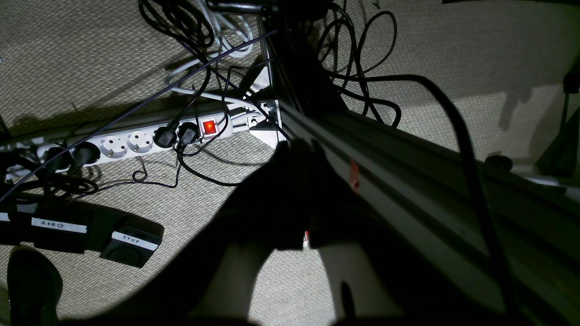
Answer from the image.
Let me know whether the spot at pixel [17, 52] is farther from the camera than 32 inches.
nope
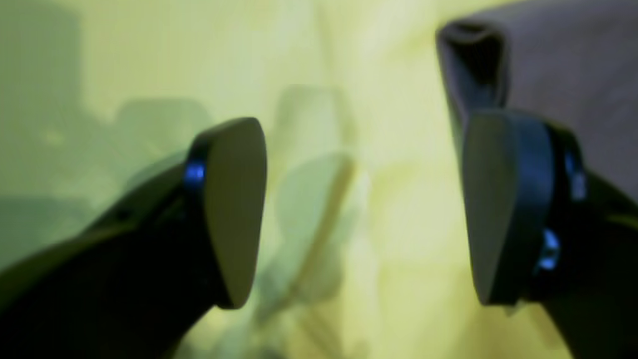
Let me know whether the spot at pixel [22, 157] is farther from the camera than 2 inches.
yep
